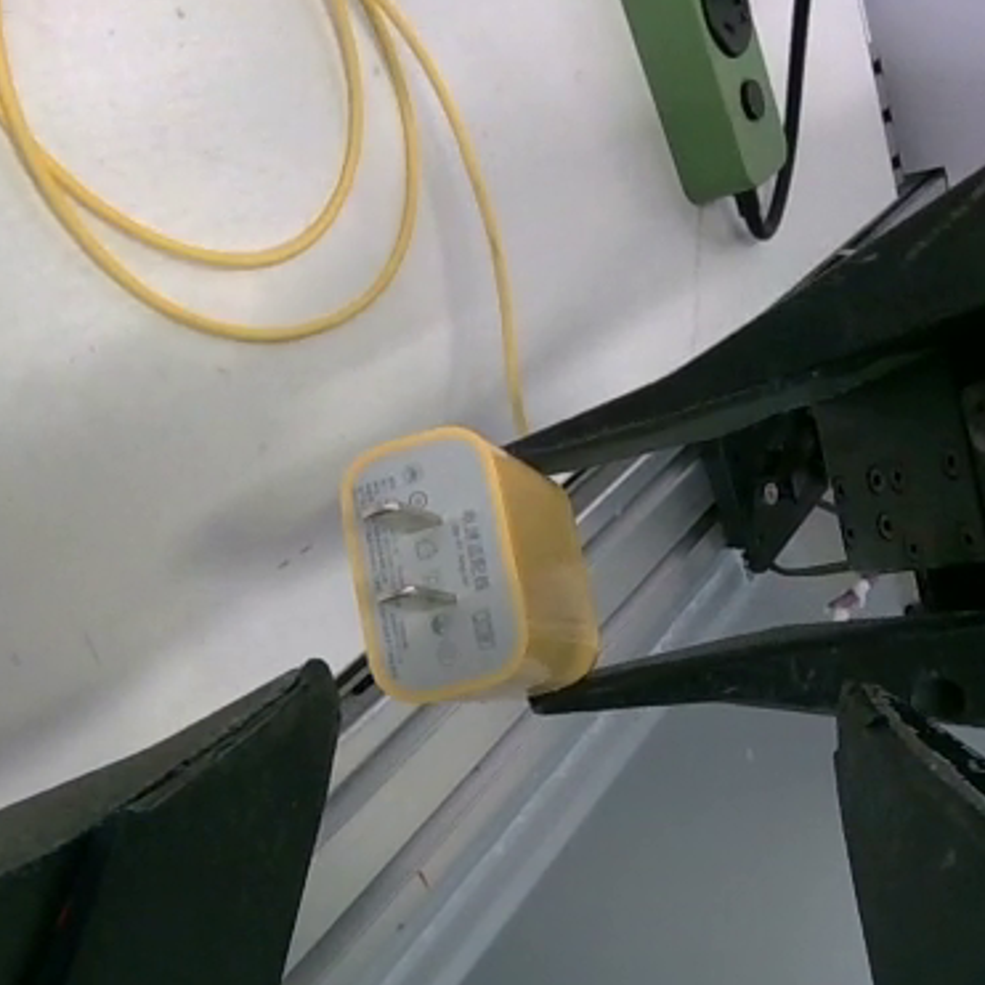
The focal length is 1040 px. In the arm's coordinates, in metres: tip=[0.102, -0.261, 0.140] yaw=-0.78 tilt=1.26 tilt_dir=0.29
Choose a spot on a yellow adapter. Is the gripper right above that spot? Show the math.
Yellow adapter: at (460, 534)
Going straight down, the gripper lands at: (457, 696)
Gap right in the image ≈ -0.002 m
Gap up in the image ≈ 0.025 m
Image right, in the arm's axes = (cos(yaw), sin(yaw)) = (cos(-0.78), sin(-0.78)) = (0.711, -0.703)
Image up, in the arm's axes = (-sin(yaw), cos(yaw)) = (0.703, 0.711)
Move = gap right × image right + gap up × image up = -0.002 × (0.711, -0.703) + 0.025 × (0.703, 0.711) = (0.016, 0.019) m
Goal = tip + move = (0.102, -0.261) + (0.016, 0.019) = (0.118, -0.242) m
Distance to move = √(0.016² + 0.019²) = 0.025 m
Lined up (within 0.02 m)? 0.025 ≥ 0.02, so no
